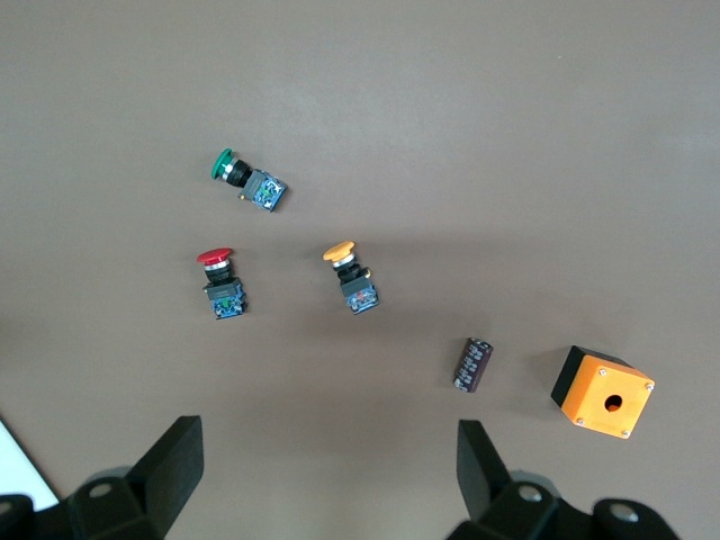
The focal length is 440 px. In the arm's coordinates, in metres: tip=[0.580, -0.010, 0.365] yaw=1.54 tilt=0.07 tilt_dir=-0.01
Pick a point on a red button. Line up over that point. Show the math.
Red button: at (210, 258)
Spot straight below the gripper: (349, 269)
Offset right in the image ~ -0.157 m
Offset up in the image ~ 0.015 m
Image right, in the arm's axes = (cos(yaw), sin(yaw)) = (cos(1.54), sin(1.54)) = (0.031, 1.000)
Image up, in the arm's axes = (-sin(yaw), cos(yaw)) = (-1.000, 0.031)
Move = offset right * image right + offset up * image up = -0.157 * (0.031, 1.000) + 0.015 * (-1.000, 0.031) = (-0.020, -0.157) m
Target = tip + move = (0.580, -0.010) + (-0.020, -0.157) = (0.560, -0.167) m
Length of the move = sqrt((-0.020)**2 + (-0.157)**2) = 0.158 m
Lined up before moving (within 0.02 m)? 0.158 >= 0.02, so no
